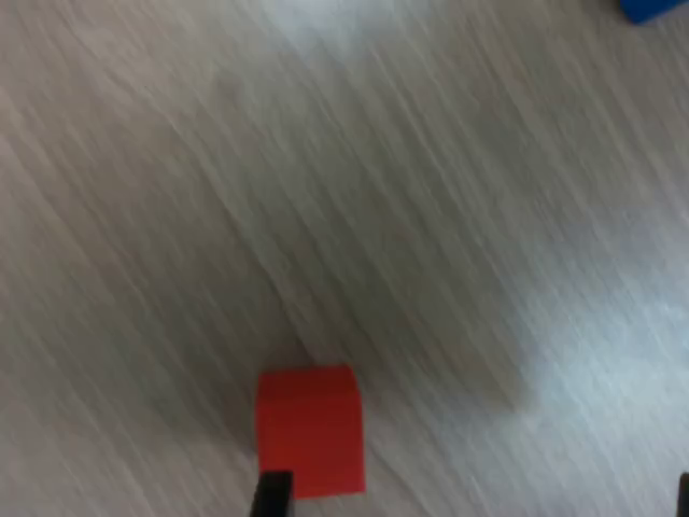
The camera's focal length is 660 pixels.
depth of point (x=329, y=201) (centimeters): 17.8
point (x=75, y=249) z-depth (centimeters): 17.3
true distance point (x=638, y=234) to point (x=244, y=42) (centimeters): 12.0
depth to point (x=146, y=350) (centimeters): 17.7
depth to point (x=244, y=42) (centimeters): 17.2
depth at point (x=306, y=109) (centimeters): 17.5
estimated depth of point (x=638, y=234) (centimeters): 18.7
range to point (x=558, y=150) (centimeters): 18.3
